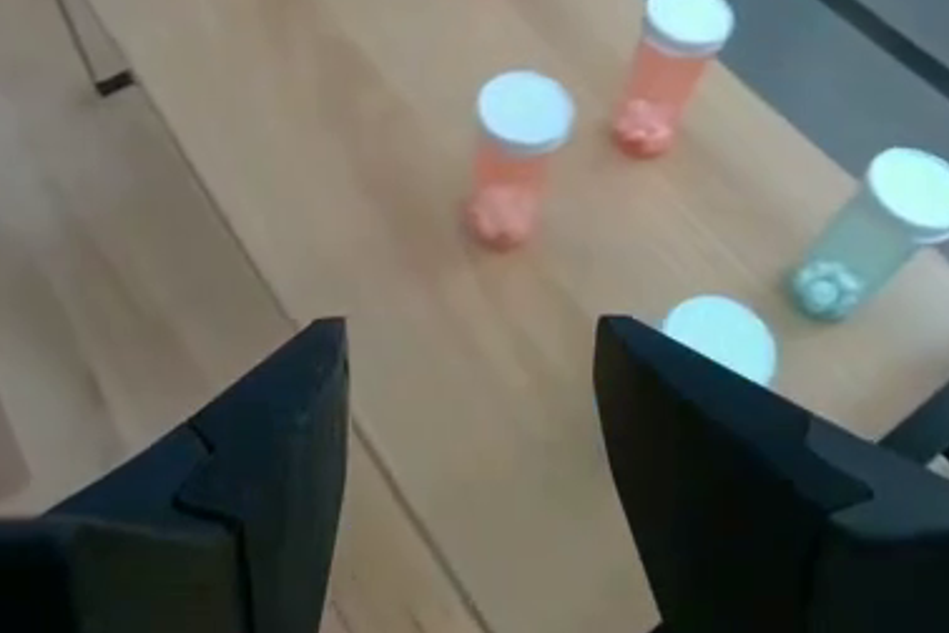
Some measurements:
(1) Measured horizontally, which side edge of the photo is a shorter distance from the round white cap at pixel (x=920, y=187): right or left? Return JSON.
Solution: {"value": "right"}
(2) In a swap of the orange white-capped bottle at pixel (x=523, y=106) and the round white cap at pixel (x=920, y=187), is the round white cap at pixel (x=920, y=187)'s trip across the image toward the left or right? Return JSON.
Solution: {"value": "left"}
